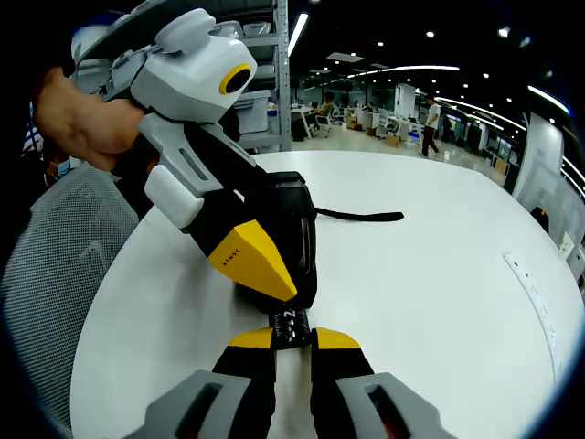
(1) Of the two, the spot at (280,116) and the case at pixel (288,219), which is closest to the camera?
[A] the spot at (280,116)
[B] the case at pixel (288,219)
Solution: [B] the case at pixel (288,219)
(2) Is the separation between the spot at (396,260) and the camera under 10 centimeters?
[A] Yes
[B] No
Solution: [B] No
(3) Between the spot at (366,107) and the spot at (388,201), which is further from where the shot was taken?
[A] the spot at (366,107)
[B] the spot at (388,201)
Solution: [A] the spot at (366,107)
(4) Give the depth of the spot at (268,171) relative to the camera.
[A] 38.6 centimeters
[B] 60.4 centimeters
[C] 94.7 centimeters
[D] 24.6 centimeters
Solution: [A] 38.6 centimeters
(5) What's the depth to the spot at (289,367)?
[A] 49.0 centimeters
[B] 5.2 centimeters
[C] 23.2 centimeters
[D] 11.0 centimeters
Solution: [D] 11.0 centimeters
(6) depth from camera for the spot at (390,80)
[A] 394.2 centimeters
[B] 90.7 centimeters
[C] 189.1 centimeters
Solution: [A] 394.2 centimeters
